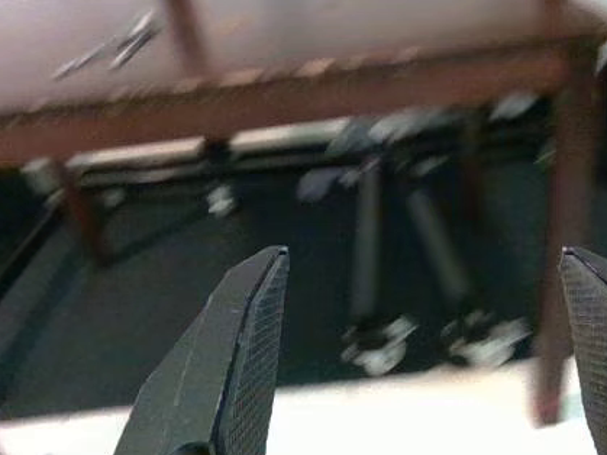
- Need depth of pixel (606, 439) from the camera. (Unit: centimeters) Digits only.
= 9.1
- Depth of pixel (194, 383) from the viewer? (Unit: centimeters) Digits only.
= 7.9
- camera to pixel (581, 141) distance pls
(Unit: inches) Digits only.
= 23.6
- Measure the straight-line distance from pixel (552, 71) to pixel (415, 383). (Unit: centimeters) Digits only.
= 59.9
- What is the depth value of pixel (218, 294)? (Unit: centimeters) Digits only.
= 9.8
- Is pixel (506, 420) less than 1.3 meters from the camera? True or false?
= true
